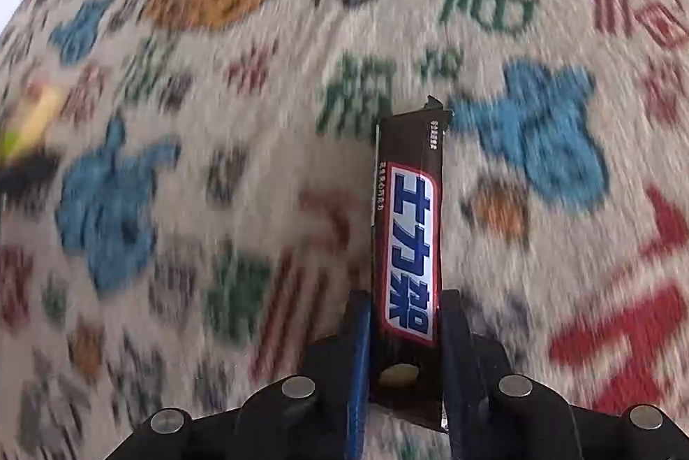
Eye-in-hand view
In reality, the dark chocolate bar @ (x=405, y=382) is 18 millimetres wide.
